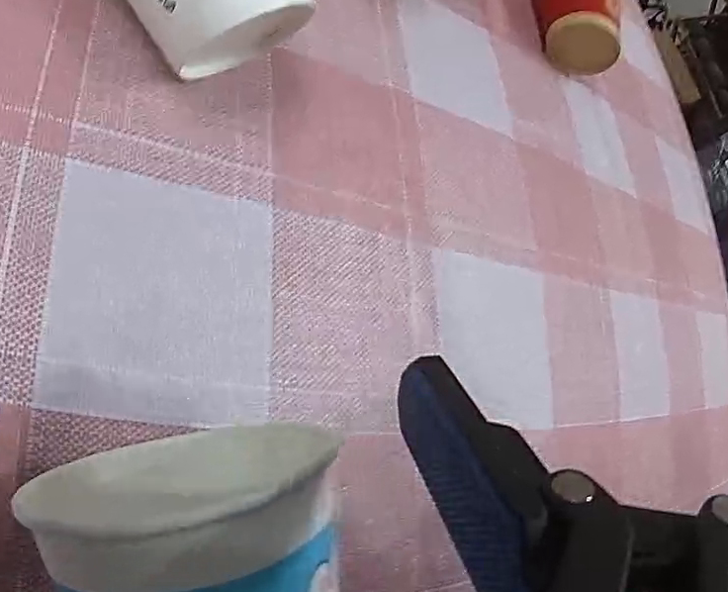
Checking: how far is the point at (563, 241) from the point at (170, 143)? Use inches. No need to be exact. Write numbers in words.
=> nine inches
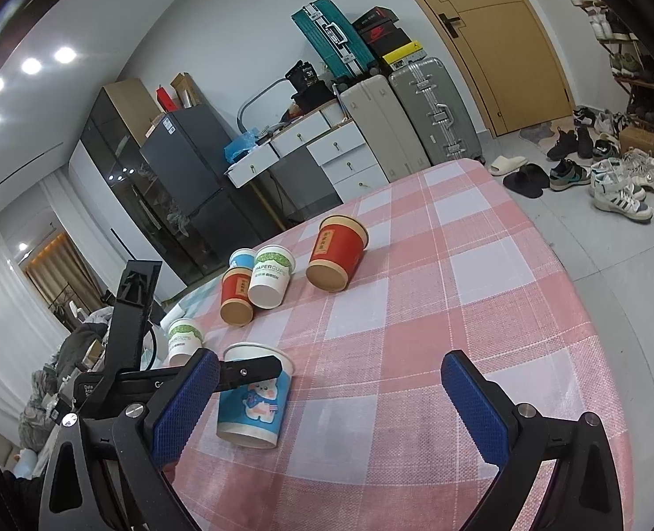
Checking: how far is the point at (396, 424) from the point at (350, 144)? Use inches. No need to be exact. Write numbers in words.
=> sixty-six inches
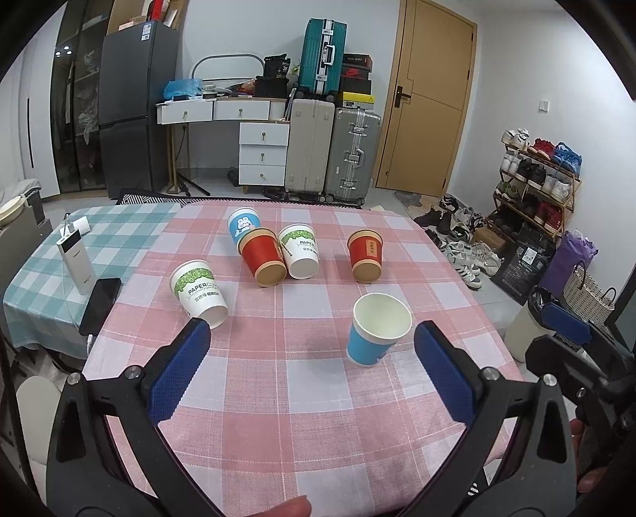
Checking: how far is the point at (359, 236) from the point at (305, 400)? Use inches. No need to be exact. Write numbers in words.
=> twelve inches
